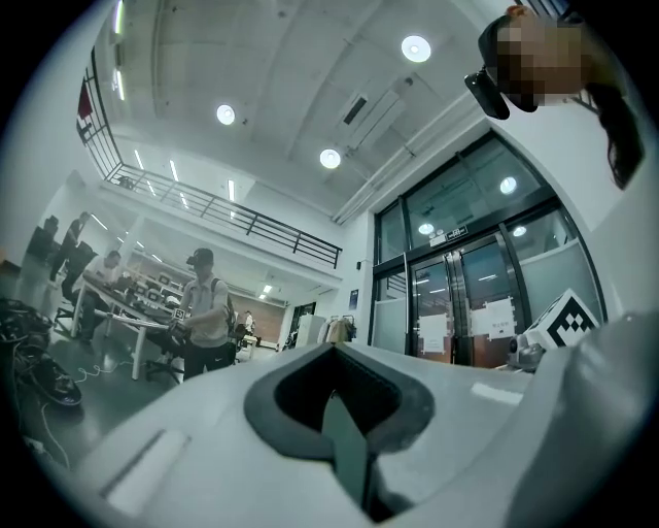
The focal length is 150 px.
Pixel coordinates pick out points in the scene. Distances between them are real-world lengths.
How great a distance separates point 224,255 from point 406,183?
440.5 cm

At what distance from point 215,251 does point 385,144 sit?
15.959 feet

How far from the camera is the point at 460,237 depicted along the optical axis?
1.767 m

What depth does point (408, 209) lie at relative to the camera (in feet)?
10.309

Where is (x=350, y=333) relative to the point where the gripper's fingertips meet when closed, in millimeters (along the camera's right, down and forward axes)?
(347, 1186, 2523)

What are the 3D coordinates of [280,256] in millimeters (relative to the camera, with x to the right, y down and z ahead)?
(-1119, -185, 3357)

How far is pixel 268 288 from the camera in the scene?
4623 mm

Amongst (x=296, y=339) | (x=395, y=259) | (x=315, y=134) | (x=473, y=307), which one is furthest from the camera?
(x=296, y=339)

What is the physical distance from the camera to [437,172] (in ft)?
8.286

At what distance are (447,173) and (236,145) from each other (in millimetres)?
5466

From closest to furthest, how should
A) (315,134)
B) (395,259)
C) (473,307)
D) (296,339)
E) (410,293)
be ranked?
(473,307) → (410,293) → (395,259) → (315,134) → (296,339)

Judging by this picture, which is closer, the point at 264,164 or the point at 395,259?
the point at 395,259

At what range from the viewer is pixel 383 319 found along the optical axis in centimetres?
272.9

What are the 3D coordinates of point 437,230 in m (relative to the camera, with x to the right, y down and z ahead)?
(1.858, -0.596, 2.372)

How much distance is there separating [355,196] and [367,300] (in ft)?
8.415

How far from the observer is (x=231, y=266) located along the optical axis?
151.66 inches

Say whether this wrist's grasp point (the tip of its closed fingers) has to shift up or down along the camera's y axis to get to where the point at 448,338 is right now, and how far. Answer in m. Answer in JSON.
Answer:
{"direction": "down", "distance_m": 0.885}

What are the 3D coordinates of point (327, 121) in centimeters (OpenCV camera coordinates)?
(-6.9, -345.1, 294.1)

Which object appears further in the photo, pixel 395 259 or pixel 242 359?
pixel 242 359

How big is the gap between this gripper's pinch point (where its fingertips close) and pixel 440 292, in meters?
2.387

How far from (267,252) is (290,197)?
1.978m

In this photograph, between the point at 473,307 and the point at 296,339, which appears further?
the point at 296,339

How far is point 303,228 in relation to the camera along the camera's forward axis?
4157mm

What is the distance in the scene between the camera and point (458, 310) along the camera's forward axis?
5.182ft

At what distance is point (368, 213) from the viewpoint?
12.637ft

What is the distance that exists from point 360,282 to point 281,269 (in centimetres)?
177.8

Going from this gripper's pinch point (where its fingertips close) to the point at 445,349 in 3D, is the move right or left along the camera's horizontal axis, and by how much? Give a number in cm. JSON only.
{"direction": "right", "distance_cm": 143.8}
